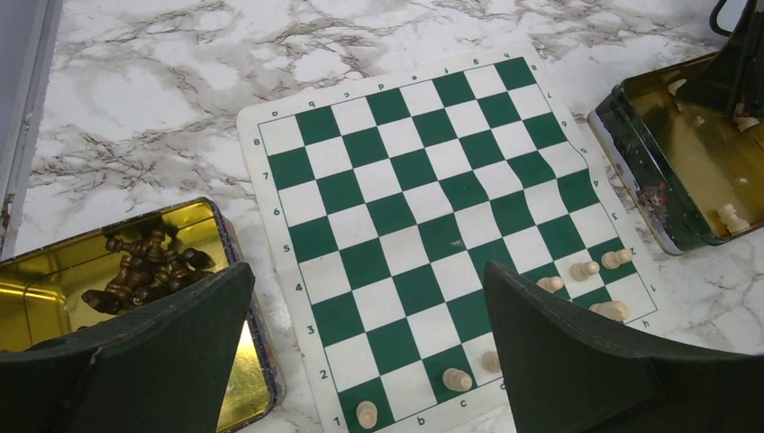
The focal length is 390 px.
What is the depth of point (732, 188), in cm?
40.0
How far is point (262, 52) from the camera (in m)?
0.409
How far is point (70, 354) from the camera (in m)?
0.064
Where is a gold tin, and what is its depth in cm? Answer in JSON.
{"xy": [46, 277], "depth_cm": 30.7}
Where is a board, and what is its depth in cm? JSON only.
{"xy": [428, 169], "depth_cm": 38.0}
